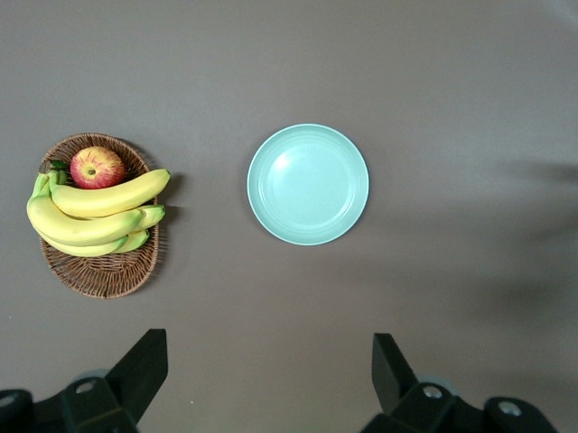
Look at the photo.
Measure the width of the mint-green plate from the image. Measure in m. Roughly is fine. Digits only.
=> 0.20
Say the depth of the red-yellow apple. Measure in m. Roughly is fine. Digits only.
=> 0.53
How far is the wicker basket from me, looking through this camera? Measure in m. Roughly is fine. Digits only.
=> 0.62
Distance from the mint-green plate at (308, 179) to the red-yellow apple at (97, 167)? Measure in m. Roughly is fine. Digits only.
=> 0.33
